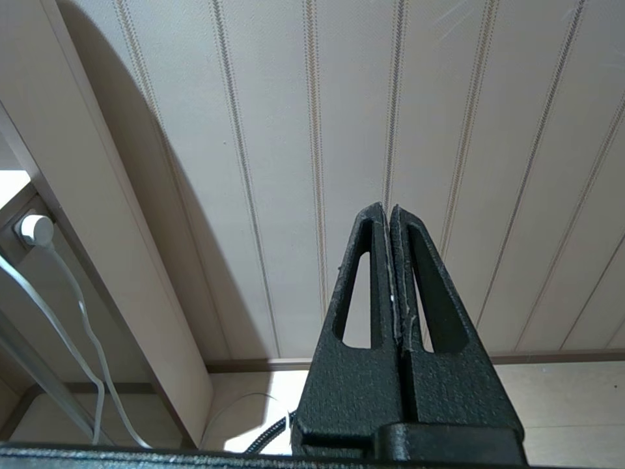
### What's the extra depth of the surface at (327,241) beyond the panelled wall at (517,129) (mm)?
209 mm

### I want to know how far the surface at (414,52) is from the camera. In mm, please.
557 mm

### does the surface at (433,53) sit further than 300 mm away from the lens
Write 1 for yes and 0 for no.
1

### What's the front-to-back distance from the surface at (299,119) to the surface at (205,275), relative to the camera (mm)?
284 mm

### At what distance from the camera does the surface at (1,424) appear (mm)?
1060 mm

